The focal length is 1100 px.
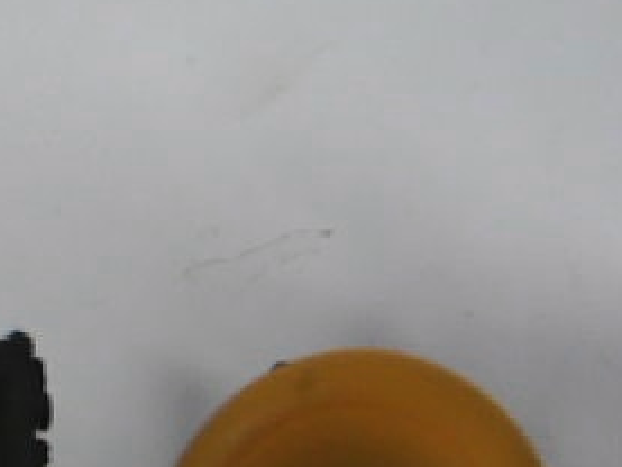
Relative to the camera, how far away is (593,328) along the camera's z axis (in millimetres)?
176

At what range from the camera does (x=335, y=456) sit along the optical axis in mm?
103

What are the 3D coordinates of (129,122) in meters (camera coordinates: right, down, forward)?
(-0.031, -0.019, 0.191)

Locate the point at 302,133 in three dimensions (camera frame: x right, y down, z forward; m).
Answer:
(-0.002, -0.017, 0.187)

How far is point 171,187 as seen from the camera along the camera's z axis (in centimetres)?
18.8

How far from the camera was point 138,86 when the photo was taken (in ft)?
0.630

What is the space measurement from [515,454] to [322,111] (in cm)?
9.6

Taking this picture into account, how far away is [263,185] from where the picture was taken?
18.7 centimetres

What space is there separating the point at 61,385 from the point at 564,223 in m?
0.086

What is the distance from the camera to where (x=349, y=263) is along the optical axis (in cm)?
18.3

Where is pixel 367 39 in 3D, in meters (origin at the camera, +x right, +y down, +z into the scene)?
(0.010, -0.034, 0.189)

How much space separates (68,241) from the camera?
0.189m

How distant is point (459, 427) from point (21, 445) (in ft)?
0.133

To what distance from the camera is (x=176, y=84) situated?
7.53 inches

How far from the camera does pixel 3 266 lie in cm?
18.9

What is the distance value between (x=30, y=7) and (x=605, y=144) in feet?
0.336

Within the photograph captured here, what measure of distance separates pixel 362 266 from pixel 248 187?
24 mm

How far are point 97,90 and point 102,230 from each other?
0.080ft
